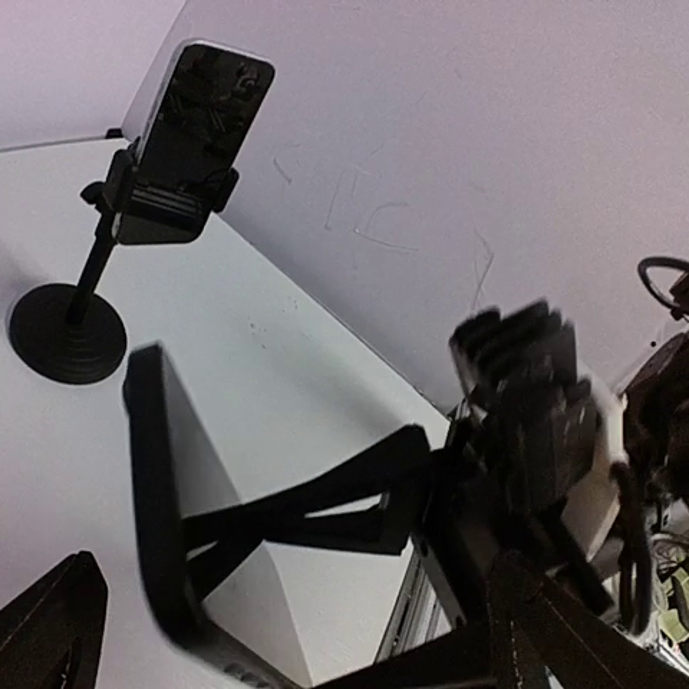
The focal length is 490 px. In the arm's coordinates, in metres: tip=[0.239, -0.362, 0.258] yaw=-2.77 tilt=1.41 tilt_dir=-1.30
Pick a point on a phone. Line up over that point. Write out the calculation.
Phone: pixel (207, 108)
Where the gripper would land: below the picture
Gap right in the picture: about -0.069 m
Gap up in the picture: about 0.249 m
Picture right, in the arm's axes = (cos(yaw), sin(yaw)) = (cos(-2.77), sin(-2.77)) = (-0.932, -0.363)
Picture up, in the arm's axes = (-sin(yaw), cos(yaw)) = (0.363, -0.932)
Move = gap right * picture right + gap up * picture up = -0.069 * (-0.932, -0.363) + 0.249 * (0.363, -0.932) = (0.155, -0.207) m
Goal = tip + move = (0.239, -0.362) + (0.155, -0.207) = (0.394, -0.569) m
Distance to move = sqrt(0.155^2 + (-0.207)^2) = 0.259 m
Lined up already (within 0.02 m)? 0.259 >= 0.02, so no
